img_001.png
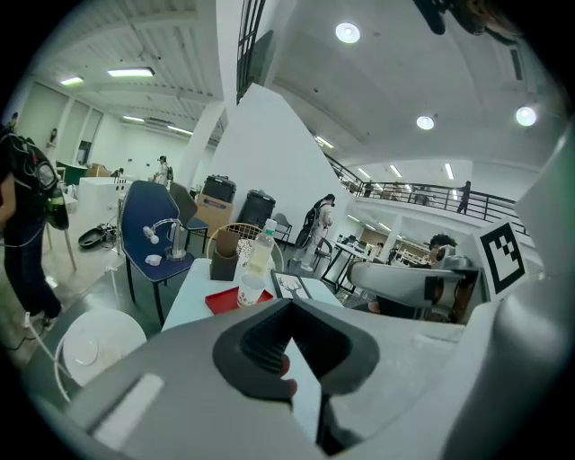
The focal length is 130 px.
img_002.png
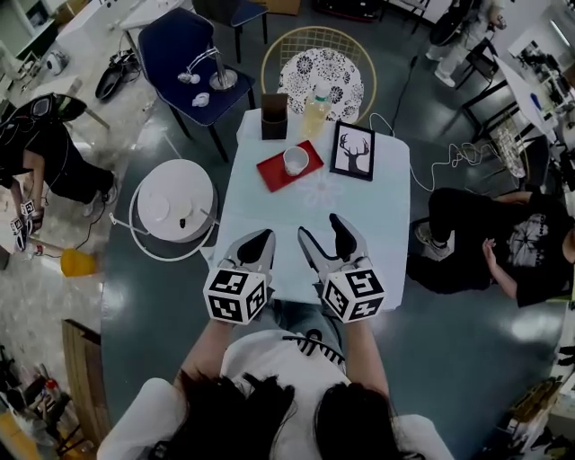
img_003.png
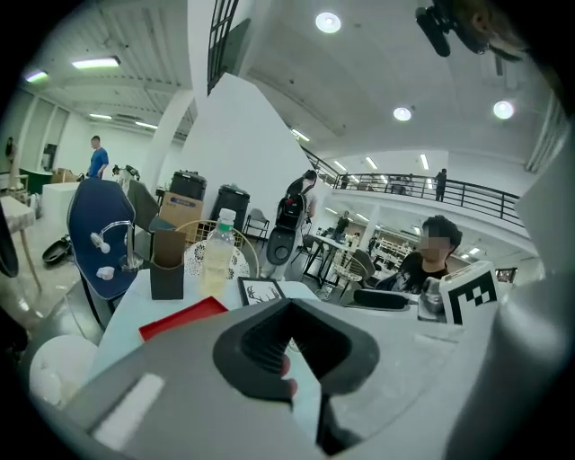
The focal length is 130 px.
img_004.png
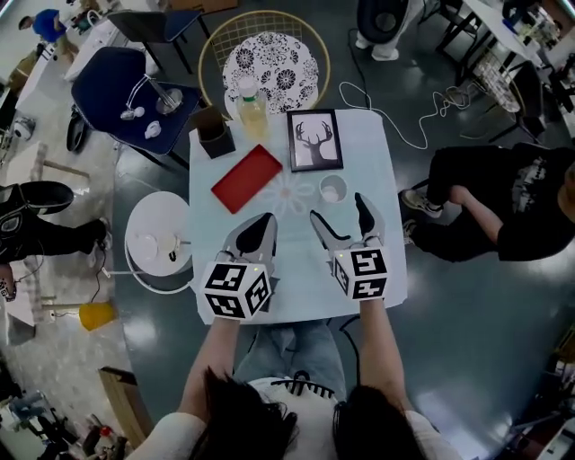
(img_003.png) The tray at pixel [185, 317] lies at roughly 0.23 meters from the camera.
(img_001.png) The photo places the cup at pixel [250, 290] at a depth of 0.33 meters.
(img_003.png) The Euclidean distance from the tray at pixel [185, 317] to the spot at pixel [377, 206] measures 5.08 meters.
